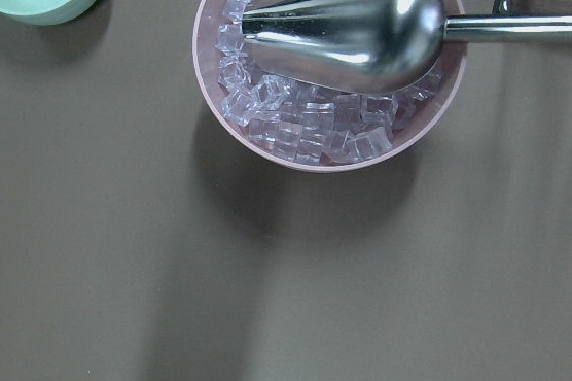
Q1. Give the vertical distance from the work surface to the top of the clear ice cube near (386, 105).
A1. 2.6 inches

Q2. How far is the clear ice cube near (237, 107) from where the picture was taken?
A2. 14.9 inches

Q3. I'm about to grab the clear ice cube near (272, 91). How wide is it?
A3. 0.9 inches

